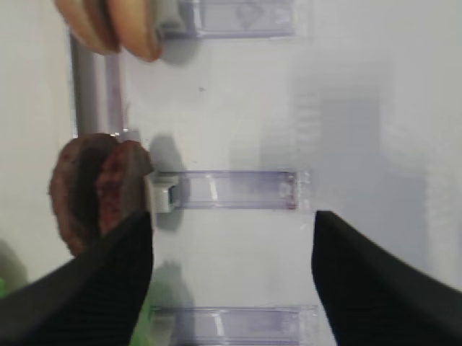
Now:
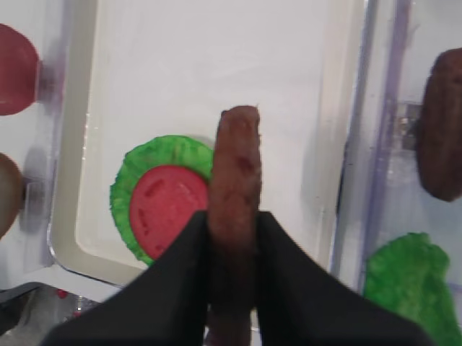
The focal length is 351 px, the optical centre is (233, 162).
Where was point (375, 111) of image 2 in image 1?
hidden
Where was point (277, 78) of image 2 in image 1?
[16, 162]
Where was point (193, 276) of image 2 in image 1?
on the gripper
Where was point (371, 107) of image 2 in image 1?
hidden
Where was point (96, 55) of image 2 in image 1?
out of view
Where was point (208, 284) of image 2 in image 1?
on the gripper
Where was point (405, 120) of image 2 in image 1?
hidden
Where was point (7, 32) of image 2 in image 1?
out of view
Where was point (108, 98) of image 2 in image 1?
out of view
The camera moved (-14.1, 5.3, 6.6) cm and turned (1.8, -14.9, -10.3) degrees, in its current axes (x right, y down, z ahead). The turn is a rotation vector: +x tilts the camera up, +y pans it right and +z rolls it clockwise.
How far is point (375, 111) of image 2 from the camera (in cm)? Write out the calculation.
Same point in image 1: hidden, so can't triangulate
Estimated depth ≈ 27.1 cm
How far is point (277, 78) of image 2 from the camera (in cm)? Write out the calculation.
Same point in image 1: (16, 162)
Lens distortion: small
Corrected for the turn = (16, 162) rotated by (-1.8, 14.9, 10.3) degrees = (129, 146)
Disparity in x = 129 - 277 = -148 px
Pixels from centre = 129 - 233 = -104 px
Depth = (focal length × move right - pixels from centre × move ahead) / disparity = (351 × (-14.1) - (-104) × 6.6) / (-148) = (-4949.1 - (-686.4)) / (-148) = -4262.7 / (-148) = 28.8 cm
